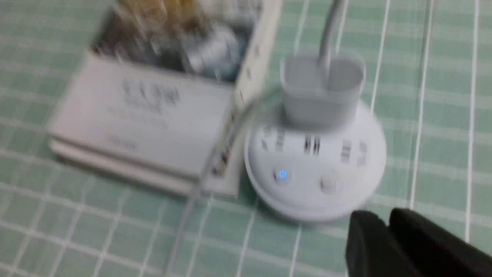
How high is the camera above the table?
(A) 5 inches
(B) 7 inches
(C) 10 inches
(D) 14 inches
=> D
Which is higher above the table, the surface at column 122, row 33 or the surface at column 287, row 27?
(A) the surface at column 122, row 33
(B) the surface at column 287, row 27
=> A
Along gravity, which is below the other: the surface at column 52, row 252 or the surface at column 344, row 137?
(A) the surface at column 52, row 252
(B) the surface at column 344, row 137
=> A
